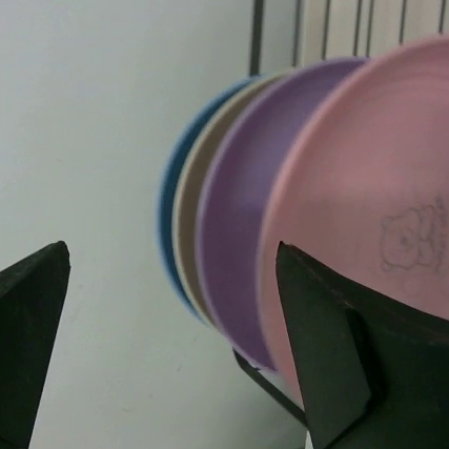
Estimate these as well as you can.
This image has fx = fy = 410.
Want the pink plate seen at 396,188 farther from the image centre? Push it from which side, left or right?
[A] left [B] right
[A] left
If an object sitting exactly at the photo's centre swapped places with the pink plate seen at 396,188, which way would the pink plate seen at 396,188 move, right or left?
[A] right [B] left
[B] left
